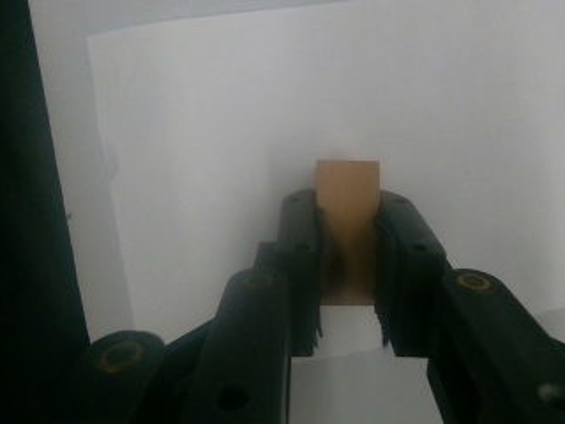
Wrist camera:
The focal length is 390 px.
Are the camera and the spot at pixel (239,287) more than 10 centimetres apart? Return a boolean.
False
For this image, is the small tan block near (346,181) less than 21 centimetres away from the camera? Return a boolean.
True
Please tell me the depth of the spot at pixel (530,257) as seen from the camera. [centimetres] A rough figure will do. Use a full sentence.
The range from the camera to the spot at pixel (530,257) is 11 centimetres.
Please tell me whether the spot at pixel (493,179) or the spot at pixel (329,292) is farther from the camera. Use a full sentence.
Ranking the spot at pixel (493,179) and the spot at pixel (329,292) by depth, the farther comes out as the spot at pixel (493,179).
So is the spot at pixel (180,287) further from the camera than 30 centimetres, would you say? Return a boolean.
False
